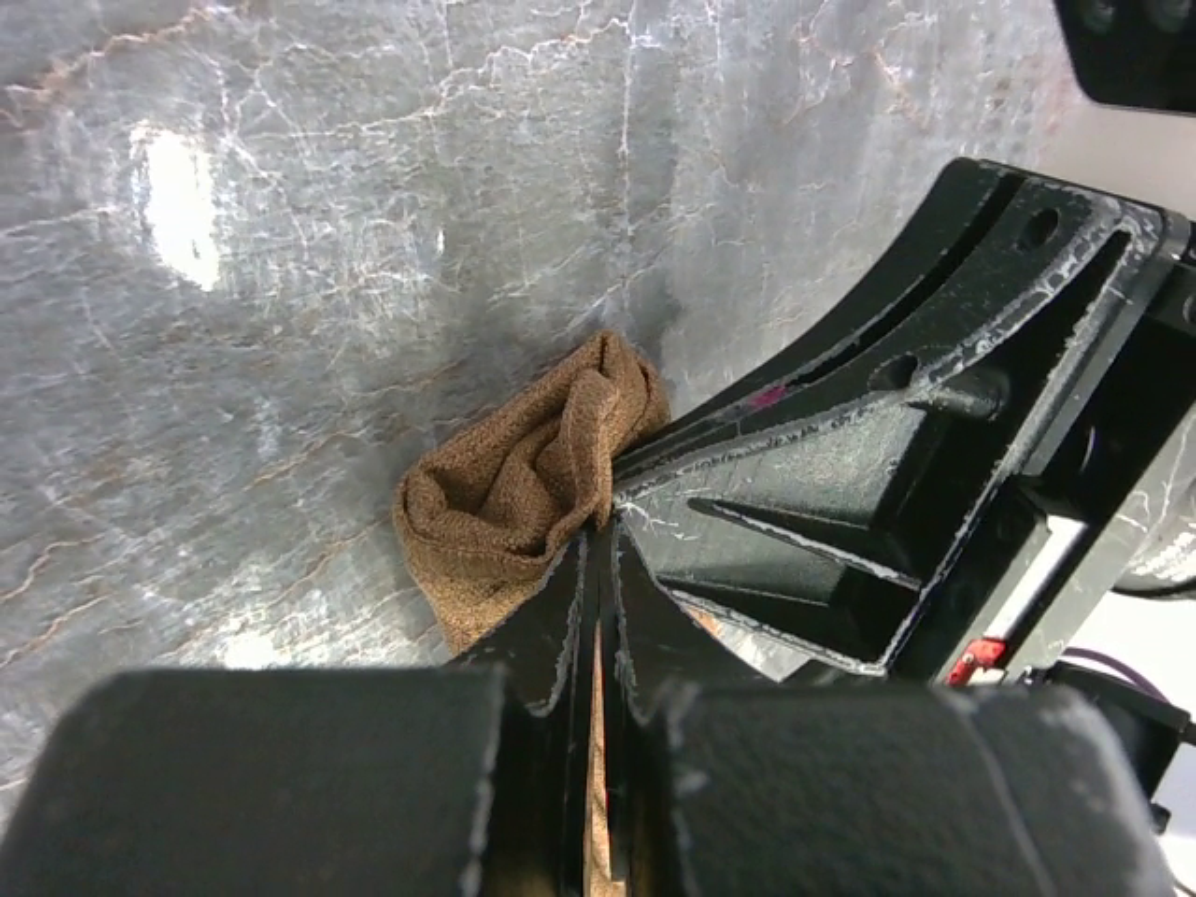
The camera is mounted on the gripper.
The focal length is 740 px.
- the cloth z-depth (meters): 0.146
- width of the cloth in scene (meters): 0.029
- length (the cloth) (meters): 0.063
